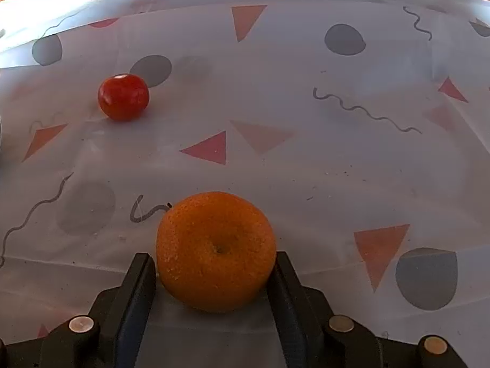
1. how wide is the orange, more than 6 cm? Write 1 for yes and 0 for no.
0
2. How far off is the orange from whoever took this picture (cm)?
10.1 cm, roughly.
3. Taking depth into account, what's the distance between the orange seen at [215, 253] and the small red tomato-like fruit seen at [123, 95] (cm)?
It's about 11.3 cm.
